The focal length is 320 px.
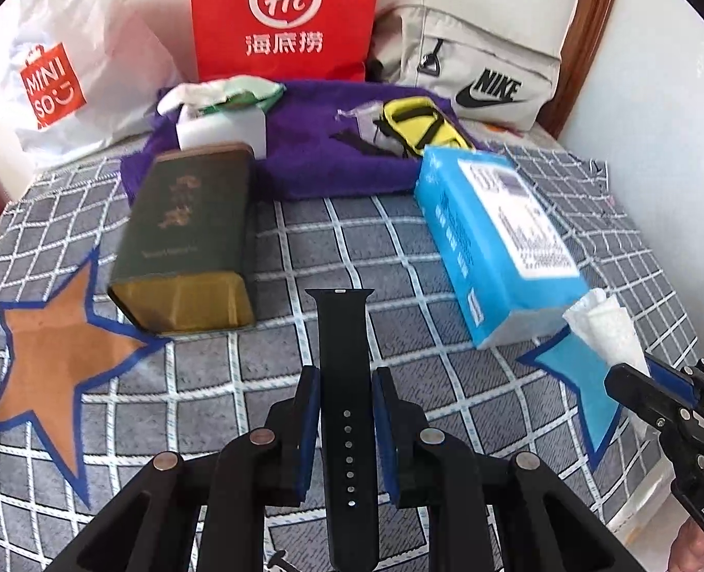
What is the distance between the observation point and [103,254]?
0.666 feet

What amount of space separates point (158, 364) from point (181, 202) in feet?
0.327

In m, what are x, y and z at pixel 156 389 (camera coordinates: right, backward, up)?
(-0.117, -0.157, -0.061)

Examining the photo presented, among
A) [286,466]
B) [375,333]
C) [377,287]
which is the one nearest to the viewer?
[286,466]

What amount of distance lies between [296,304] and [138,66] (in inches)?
13.05

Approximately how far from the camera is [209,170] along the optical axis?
0.181 m

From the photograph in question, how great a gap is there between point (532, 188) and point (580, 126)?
43.7cm

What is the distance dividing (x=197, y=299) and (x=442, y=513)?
5.91 inches

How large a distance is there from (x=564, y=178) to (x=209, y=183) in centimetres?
47.9

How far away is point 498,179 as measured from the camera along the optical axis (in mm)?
226

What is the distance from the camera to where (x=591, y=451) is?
0.162 m

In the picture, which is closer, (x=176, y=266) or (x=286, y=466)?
(x=286, y=466)

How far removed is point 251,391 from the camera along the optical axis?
168 mm

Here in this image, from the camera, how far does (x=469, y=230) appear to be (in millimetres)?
195

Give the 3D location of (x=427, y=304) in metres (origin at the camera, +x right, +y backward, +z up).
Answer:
(0.053, -0.219, -0.013)

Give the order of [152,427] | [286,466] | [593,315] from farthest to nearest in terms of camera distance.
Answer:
[152,427], [593,315], [286,466]

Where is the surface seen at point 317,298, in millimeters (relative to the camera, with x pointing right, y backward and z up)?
(-15, -143, -6)

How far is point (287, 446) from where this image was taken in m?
0.075

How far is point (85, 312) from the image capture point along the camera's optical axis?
17.3cm

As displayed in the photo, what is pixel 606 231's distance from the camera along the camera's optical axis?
323mm

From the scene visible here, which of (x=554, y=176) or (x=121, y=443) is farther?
(x=554, y=176)

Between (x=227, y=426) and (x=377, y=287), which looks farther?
(x=377, y=287)

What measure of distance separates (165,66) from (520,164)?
49.1 cm
